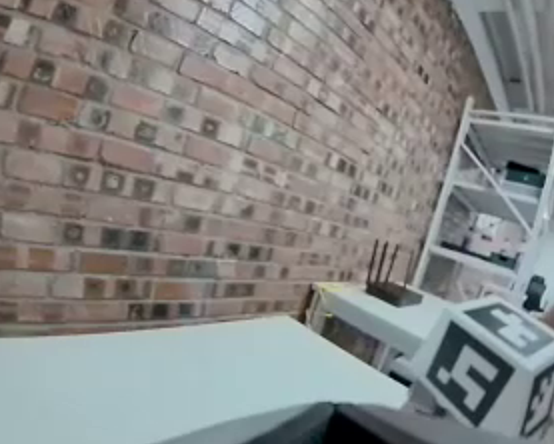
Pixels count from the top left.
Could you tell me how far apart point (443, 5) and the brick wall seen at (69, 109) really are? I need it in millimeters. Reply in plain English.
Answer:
The Euclidean distance from point (443, 5) to the brick wall seen at (69, 109) measures 1841 millimeters.
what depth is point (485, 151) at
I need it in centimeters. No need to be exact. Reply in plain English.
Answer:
In camera coordinates, point (485, 151) has a depth of 188 centimeters.
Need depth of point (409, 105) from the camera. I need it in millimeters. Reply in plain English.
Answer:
The estimated depth of point (409, 105) from the camera is 1314 millimeters.
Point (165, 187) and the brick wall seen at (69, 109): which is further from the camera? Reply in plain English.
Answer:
Given point (165, 187) and the brick wall seen at (69, 109), the farther one from the lens is point (165, 187).
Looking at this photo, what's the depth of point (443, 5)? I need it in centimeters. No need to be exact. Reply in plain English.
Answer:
Point (443, 5) sits 136 centimeters from the camera.
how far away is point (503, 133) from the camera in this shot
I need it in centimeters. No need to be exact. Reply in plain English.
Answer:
From the viewpoint of this photo, point (503, 133) is 153 centimeters away.
